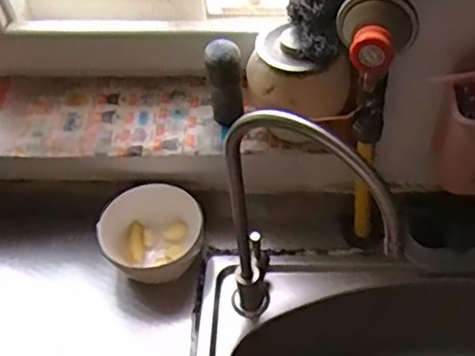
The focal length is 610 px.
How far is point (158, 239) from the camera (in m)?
0.666
